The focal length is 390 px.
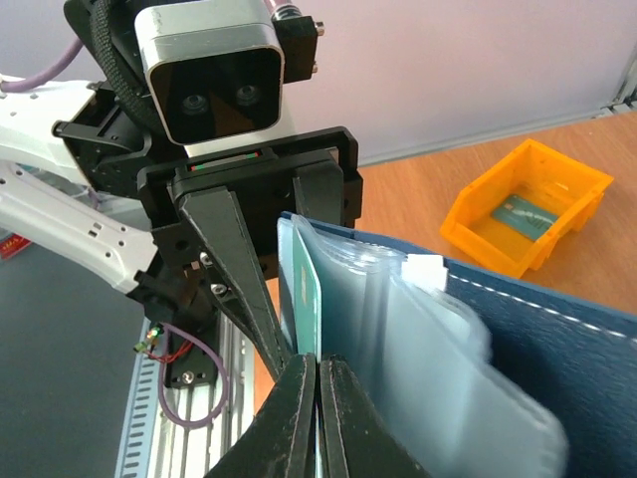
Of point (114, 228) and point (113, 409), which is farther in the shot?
point (113, 409)

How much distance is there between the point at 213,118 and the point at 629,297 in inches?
21.12

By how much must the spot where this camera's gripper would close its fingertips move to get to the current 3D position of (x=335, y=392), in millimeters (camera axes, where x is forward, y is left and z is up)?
(-23, -3, 5)

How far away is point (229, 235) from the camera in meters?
0.150

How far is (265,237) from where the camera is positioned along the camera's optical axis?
19.3 cm

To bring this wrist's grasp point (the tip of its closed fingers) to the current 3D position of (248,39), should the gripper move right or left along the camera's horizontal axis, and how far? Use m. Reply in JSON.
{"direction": "left", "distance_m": 0.022}

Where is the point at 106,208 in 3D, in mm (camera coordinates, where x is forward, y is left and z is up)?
(754, 405, 53)

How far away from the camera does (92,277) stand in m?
0.657

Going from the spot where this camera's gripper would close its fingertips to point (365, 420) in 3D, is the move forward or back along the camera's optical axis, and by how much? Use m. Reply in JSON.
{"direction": "back", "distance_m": 0.033}

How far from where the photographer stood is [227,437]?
1.518 ft

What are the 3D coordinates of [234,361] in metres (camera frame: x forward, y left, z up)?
(0.520, 0.108, -0.167)

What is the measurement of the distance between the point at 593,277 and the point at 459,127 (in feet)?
1.173

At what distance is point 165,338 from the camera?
534 millimetres

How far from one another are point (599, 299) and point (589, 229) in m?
0.107

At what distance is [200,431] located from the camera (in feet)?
1.548

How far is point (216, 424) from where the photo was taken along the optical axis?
473mm

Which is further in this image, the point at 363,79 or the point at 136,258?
the point at 363,79

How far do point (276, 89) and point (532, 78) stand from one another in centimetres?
67.8

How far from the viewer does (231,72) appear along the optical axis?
0.127 m

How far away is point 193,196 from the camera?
157 millimetres

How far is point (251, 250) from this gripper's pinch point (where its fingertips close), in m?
0.066

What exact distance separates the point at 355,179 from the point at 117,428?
484mm

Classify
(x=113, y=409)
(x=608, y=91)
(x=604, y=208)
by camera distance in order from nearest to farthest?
(x=113, y=409) < (x=604, y=208) < (x=608, y=91)

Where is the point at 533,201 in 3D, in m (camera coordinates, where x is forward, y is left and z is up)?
(0.570, -0.320, 0.051)

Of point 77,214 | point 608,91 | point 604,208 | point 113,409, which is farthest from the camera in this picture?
point 608,91

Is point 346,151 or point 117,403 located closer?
point 346,151

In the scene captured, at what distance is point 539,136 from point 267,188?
63.5cm
